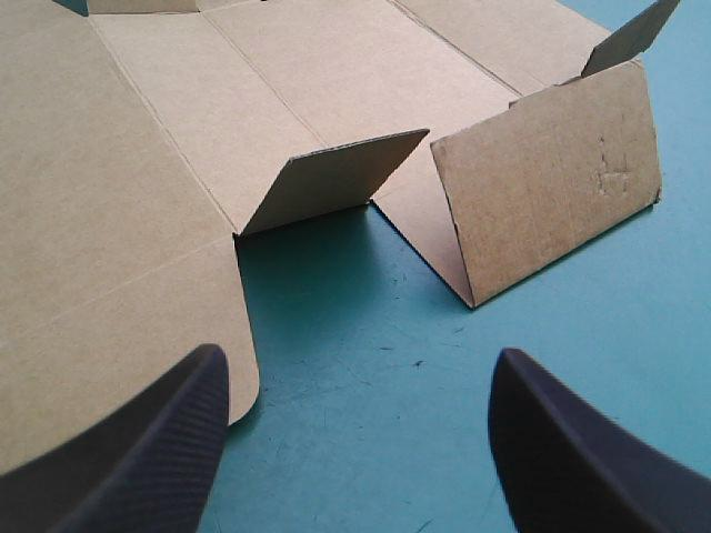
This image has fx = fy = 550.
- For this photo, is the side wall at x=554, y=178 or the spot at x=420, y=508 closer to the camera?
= spot at x=420, y=508
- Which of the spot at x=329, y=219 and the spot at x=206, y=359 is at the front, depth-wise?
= spot at x=206, y=359
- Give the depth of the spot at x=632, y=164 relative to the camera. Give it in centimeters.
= 36.3
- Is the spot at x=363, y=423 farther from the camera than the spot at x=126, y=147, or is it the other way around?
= spot at x=126, y=147
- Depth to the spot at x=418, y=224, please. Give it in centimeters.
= 35.7
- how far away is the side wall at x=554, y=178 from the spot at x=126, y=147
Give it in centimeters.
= 27.9
